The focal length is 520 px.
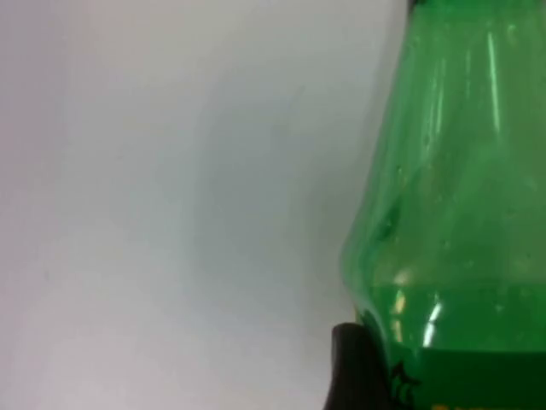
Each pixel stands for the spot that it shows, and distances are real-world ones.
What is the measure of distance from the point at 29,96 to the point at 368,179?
118mm

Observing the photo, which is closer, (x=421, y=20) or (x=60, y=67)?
(x=421, y=20)

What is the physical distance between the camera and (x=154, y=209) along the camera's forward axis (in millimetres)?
169

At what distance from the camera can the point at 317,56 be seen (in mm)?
154

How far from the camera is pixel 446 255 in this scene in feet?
0.472

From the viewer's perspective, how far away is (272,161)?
15.9 centimetres

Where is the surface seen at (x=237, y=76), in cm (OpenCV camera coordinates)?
(-1.1, -4.4, 16.0)

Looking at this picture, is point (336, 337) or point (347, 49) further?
point (347, 49)

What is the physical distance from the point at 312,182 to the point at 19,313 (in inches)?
4.42

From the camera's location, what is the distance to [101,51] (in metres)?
0.171

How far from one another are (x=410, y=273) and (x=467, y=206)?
0.024 meters

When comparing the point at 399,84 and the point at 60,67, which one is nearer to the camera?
the point at 399,84

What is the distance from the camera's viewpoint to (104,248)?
0.570 feet

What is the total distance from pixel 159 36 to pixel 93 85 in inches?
1.10

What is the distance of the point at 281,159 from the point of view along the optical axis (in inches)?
6.23

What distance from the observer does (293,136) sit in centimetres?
15.7

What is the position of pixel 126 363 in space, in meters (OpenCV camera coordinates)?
(-0.048, 0.048, 0.173)
